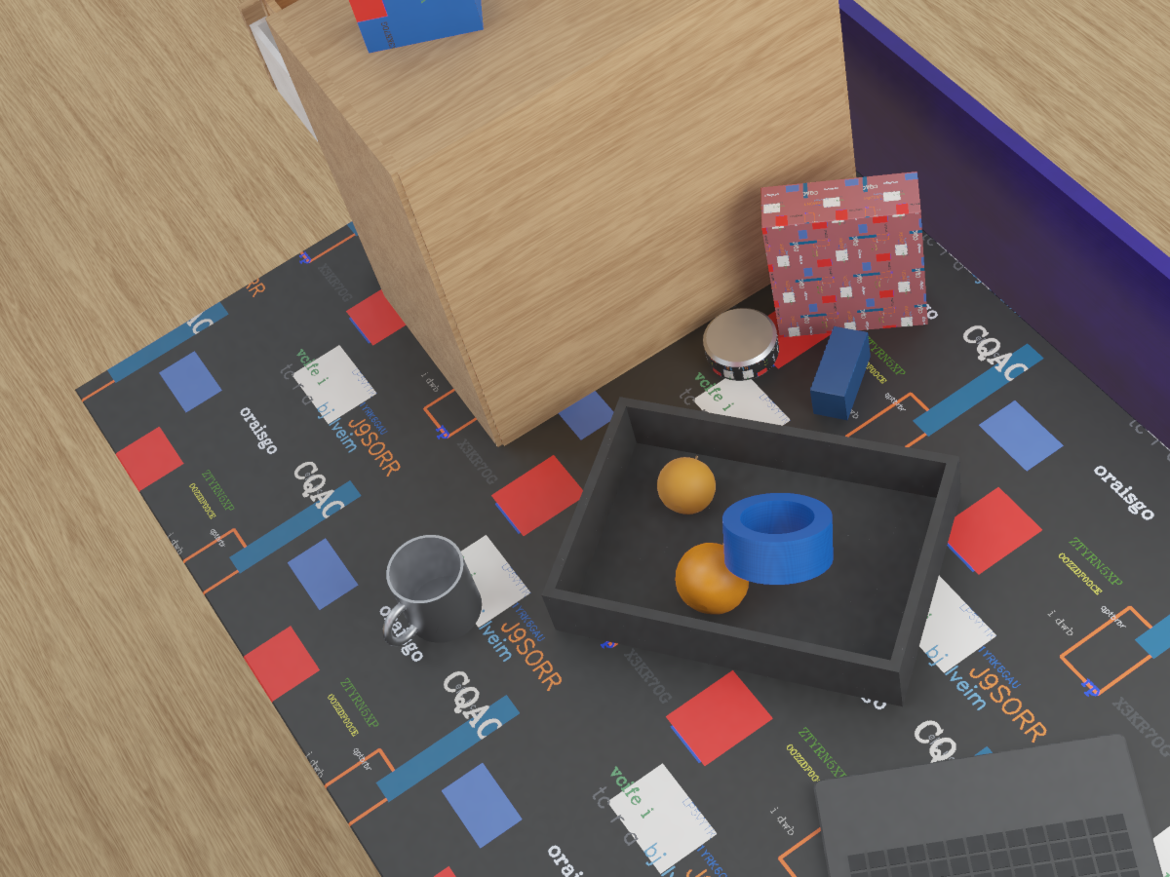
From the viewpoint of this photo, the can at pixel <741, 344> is two hundred nineteen centimetres away.
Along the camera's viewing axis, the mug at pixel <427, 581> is two hundred twelve centimetres out.
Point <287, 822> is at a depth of two hundred sixty-seven centimetres.
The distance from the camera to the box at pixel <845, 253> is two hundred ten centimetres.
